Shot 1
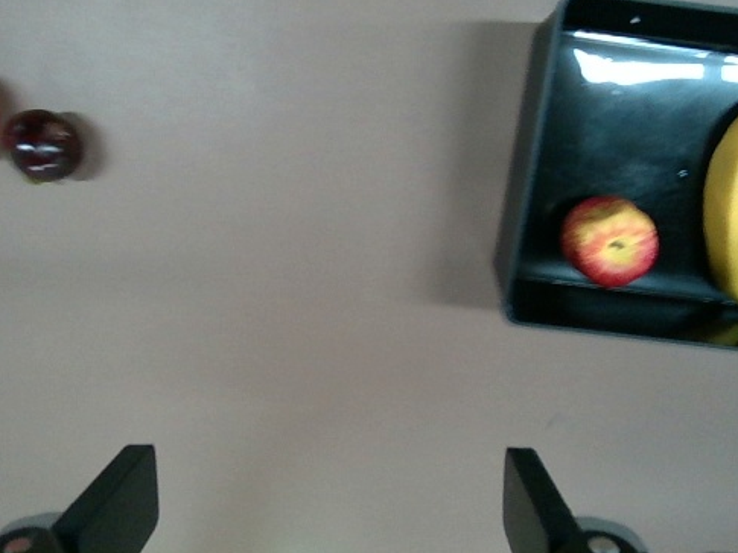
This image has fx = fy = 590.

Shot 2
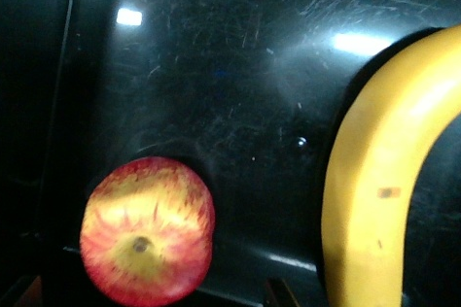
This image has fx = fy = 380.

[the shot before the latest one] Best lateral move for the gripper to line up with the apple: right.
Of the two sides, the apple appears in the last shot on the left.
